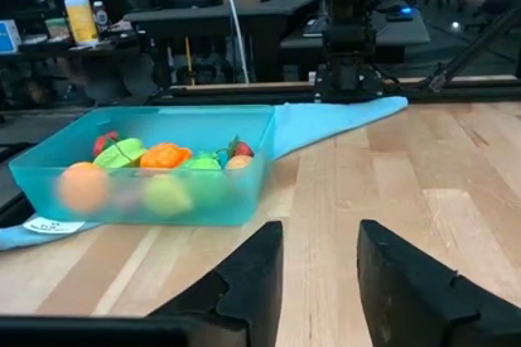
**Question:** How far does the translucent teal rectangular plastic tupperware @ (128, 206) sit to either side of the jaws? Round it. Reply in plain English.
**Answer:** Looks like 16 centimeters to the left.

**Question:** From the camera, how far is the translucent teal rectangular plastic tupperware @ (128, 206)? Round it. Reply in plain English.
**Answer:** Approximately 40 centimeters.

